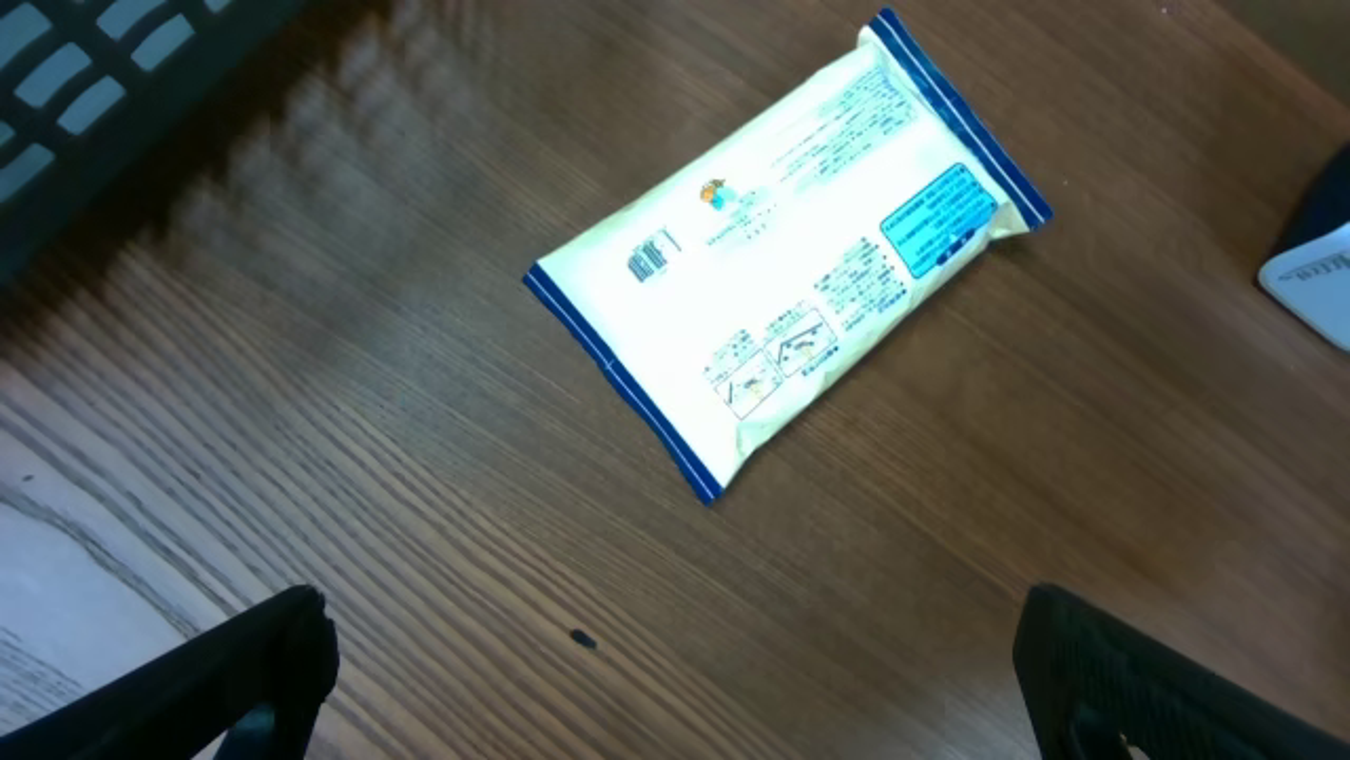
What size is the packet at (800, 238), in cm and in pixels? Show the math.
Physical size ≈ 23.1 cm
Edges: (616, 388), (965, 105)
Apparent size = sqrt((965 - 616)^2 + (388 - 105)^2) = 449 px
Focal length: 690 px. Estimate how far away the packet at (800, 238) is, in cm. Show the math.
Depth = focal length * physical size / apparent size = 690 * 23.1 / 449 = 35.5 cm
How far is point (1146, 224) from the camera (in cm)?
39.3
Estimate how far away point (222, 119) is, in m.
0.325
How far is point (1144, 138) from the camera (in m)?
0.402
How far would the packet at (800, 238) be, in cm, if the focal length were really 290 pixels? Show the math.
Depth = focal length * physical size / apparent size = 290 * 23.1 / 449 = 14.9 cm
